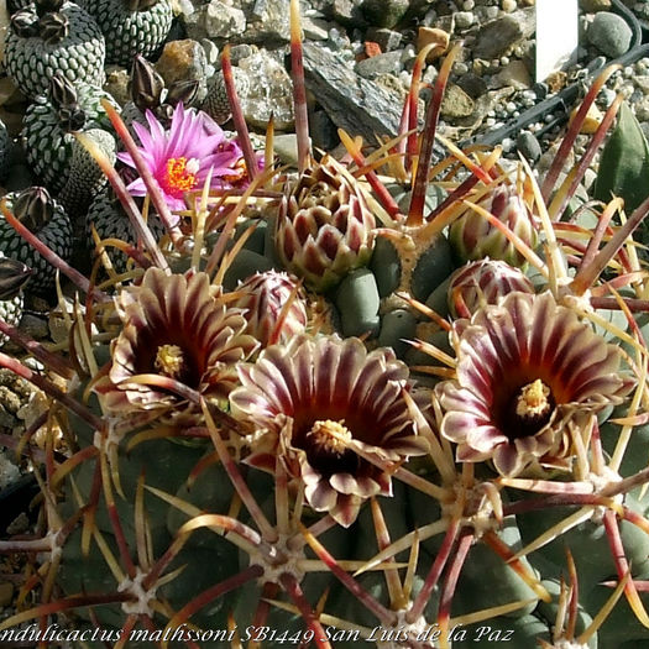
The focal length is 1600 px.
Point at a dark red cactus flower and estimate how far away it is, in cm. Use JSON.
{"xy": [329, 418], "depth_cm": 27.1}
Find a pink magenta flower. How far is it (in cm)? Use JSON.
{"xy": [183, 155], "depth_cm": 42.6}
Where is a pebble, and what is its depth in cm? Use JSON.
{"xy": [267, 92], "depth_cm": 51.1}
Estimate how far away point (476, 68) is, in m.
0.535
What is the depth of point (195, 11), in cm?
54.4
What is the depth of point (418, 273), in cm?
29.8
